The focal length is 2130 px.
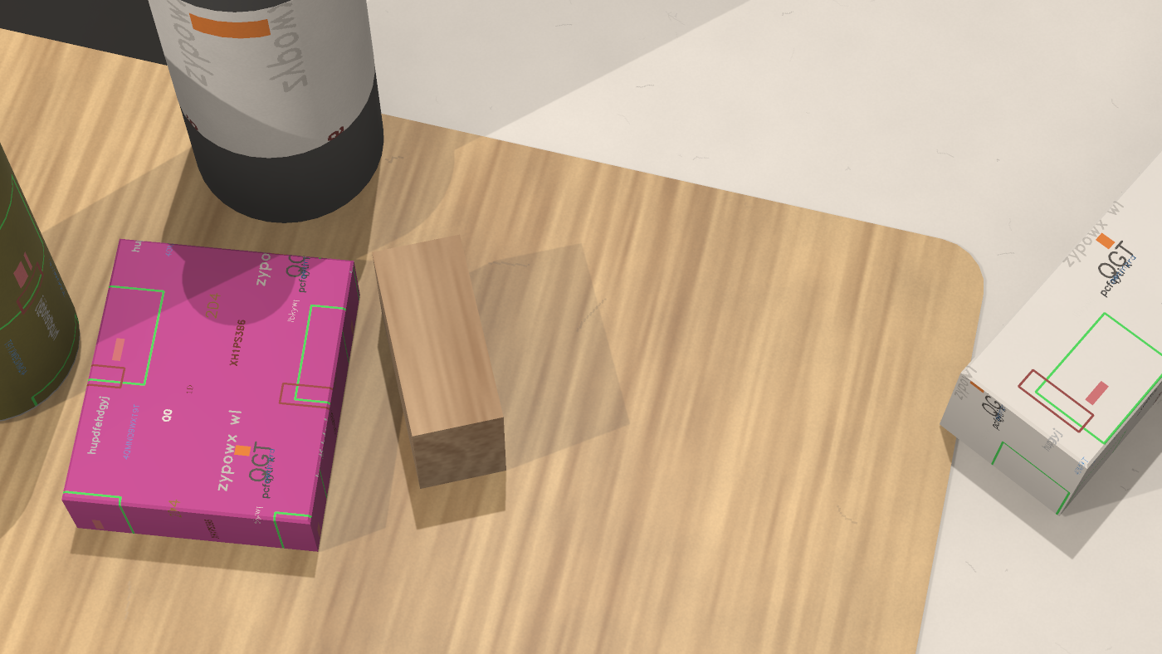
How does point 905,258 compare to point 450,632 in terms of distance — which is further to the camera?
point 905,258

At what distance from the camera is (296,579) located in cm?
61.3

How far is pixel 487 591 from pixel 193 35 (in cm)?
17.7

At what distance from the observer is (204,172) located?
2.164ft

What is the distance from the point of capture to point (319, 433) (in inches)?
23.88

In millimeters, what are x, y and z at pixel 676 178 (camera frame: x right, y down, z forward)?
(30, -47, 674)

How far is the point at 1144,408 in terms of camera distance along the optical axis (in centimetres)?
61.8

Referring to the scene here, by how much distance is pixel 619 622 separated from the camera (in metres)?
0.608

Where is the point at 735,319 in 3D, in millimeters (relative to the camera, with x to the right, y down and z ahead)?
(47, -2, 651)

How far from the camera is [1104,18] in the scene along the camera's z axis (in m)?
0.702

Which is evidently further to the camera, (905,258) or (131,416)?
(905,258)

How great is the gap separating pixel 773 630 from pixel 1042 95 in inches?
8.02

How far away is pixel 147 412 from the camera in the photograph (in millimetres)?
609

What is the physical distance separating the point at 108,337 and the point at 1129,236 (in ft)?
0.981

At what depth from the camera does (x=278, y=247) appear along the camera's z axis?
66.0 centimetres

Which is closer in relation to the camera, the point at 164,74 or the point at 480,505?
the point at 480,505

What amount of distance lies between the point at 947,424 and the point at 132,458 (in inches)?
9.35
